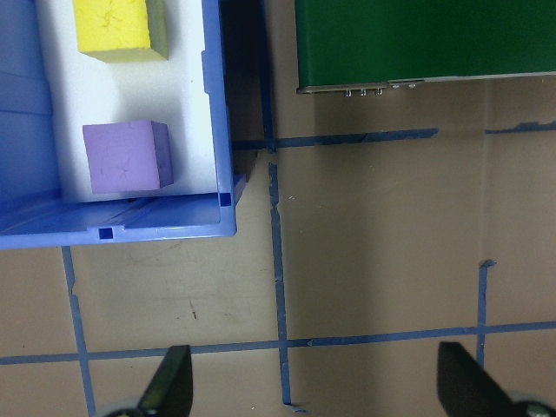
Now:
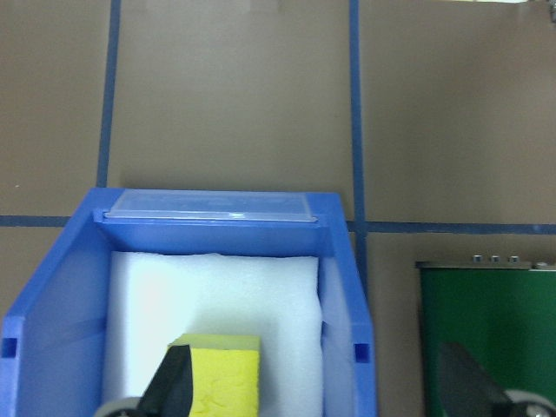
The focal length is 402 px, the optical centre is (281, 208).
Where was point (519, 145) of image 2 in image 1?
out of view
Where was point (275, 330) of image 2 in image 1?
out of view
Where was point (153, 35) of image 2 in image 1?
out of view
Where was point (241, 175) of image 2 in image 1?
out of view
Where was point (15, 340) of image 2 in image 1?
out of view
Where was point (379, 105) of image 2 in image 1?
out of view
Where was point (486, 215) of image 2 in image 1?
out of view
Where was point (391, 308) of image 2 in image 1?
out of view
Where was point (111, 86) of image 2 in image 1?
out of view
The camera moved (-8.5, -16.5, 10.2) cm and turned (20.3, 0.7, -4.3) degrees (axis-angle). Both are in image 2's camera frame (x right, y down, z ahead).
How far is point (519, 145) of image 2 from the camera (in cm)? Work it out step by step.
Match in image 1: out of view, so can't triangulate
Depth ≈ 38.3 cm
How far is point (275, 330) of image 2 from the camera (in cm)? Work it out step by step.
Match in image 1: out of view, so can't triangulate
Depth ≈ 32.4 cm
